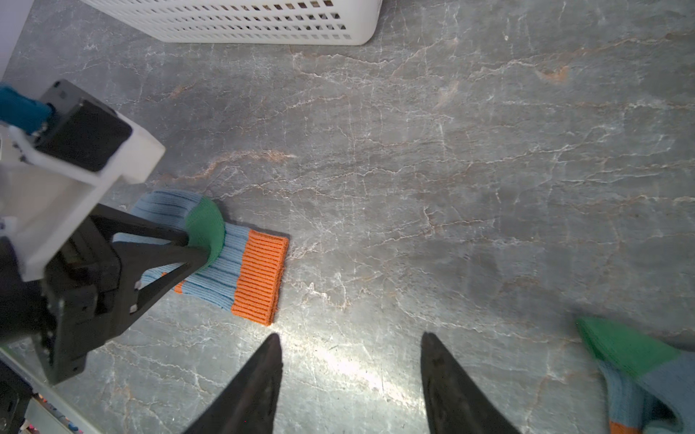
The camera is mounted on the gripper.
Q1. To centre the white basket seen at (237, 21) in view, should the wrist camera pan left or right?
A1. left

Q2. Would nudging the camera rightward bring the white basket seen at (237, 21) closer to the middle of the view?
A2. no

